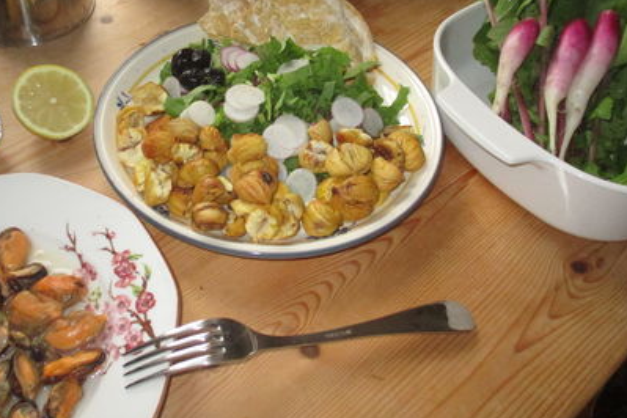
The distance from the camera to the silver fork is 19.0 inches.
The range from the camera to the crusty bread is 26.3 inches.
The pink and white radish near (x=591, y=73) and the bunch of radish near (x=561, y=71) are 0.7 inches apart.
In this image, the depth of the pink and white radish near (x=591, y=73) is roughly 19.7 inches.
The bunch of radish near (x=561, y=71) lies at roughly 20.0 inches from the camera.
